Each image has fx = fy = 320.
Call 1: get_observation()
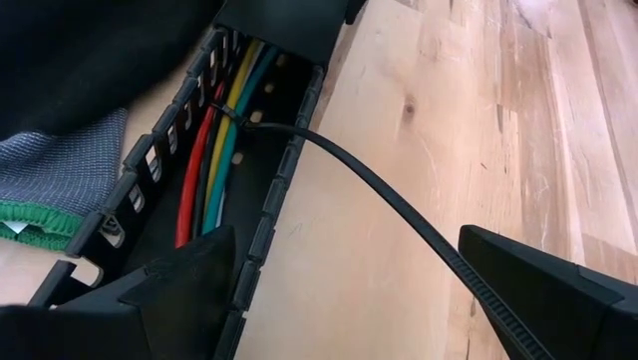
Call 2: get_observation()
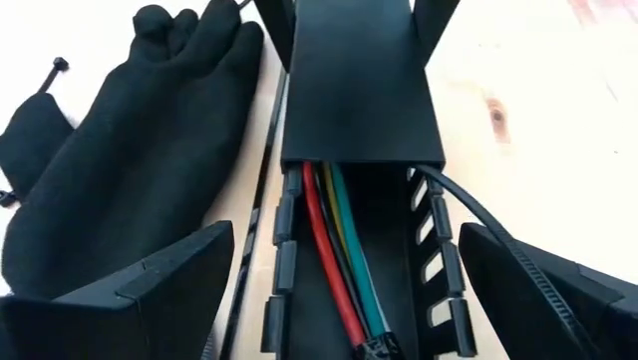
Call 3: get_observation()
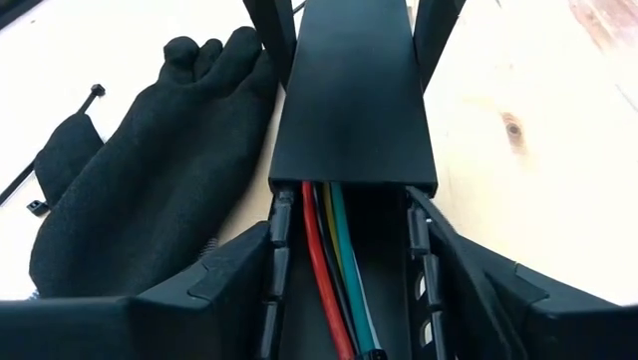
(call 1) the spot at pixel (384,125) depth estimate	7.6 in
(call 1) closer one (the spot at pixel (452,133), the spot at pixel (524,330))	The spot at pixel (524,330)
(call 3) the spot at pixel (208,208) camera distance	5.5 in
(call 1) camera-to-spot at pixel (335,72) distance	7.9 in
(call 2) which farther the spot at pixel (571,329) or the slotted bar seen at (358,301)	The slotted bar seen at (358,301)
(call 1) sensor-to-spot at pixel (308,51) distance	5.2 in
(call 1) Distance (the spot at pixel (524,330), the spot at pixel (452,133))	5.9 in
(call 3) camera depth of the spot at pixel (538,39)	8.8 in
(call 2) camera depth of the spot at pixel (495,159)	6.3 in
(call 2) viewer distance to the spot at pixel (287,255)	3.4 in
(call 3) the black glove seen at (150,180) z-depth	5.8 in
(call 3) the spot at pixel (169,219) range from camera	5.3 in
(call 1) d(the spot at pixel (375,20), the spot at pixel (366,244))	6.6 in
